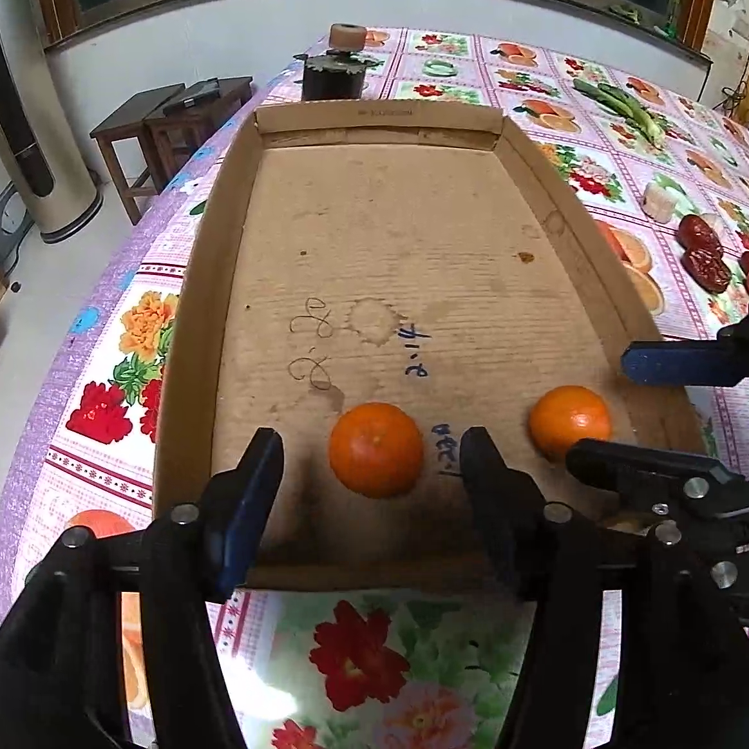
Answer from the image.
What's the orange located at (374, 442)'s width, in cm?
roughly 3.2 cm
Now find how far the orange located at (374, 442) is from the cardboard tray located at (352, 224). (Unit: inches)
roughly 5.6 in
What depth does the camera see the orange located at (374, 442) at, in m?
roughly 0.127 m
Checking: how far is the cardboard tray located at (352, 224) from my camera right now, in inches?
roughly 9.0 in
